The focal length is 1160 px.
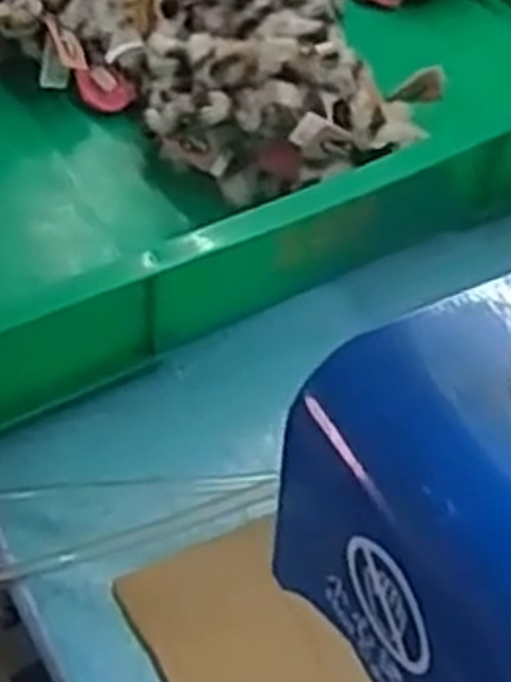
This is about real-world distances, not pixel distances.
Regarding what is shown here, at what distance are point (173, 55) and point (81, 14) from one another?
73 mm

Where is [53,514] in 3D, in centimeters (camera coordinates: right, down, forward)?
(-9.3, 7.9, 53.6)

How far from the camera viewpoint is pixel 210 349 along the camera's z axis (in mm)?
602

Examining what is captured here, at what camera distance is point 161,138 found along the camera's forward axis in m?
0.67

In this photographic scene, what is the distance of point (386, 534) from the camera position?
20.2cm

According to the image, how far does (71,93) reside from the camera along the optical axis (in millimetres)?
714

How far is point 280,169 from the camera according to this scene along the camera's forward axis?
64.3cm

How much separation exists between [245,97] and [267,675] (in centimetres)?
29.6

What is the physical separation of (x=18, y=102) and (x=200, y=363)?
23.8 cm

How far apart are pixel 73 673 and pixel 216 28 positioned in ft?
1.27

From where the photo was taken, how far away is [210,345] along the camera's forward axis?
0.60m

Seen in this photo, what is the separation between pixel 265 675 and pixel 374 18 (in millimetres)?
479

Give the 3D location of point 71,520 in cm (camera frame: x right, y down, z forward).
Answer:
(-8.5, 8.2, 53.6)

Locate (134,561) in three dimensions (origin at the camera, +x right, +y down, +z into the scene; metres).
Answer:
(-0.054, 0.097, 0.521)

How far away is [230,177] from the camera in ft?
2.15

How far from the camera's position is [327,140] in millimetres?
580

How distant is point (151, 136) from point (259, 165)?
0.07 metres

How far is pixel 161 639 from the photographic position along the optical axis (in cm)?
49.9
